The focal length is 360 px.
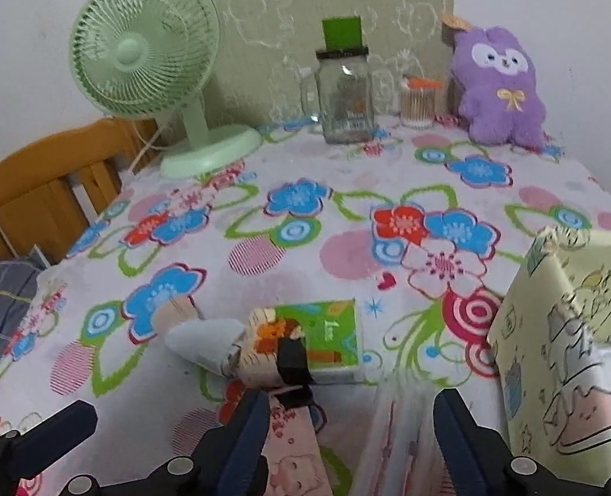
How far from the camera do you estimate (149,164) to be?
0.616m

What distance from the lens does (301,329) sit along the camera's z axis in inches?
8.34

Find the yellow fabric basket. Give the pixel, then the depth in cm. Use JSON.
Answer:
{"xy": [574, 326], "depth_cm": 9.5}

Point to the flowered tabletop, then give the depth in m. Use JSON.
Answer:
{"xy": [295, 251], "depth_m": 0.316}

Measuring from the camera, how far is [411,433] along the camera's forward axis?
156 mm

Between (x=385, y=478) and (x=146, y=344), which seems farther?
(x=146, y=344)

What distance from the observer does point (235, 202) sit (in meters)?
0.413

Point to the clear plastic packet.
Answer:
(389,474)

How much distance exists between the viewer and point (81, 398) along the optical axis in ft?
0.740

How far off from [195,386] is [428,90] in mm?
498

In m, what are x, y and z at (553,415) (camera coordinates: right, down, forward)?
(0.090, 0.058, 0.096)

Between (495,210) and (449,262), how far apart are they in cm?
10.4

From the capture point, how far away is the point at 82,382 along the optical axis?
0.239 meters

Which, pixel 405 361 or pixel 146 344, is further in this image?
pixel 146 344

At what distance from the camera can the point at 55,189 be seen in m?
0.726

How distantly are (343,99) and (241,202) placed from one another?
0.201m

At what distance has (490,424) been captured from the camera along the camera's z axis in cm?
16.2

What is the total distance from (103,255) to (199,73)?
253 mm

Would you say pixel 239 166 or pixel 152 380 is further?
pixel 239 166

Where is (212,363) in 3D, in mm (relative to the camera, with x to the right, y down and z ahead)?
(-61, 72, 216)

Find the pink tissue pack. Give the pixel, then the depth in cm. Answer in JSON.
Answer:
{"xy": [295, 478], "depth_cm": 15.0}
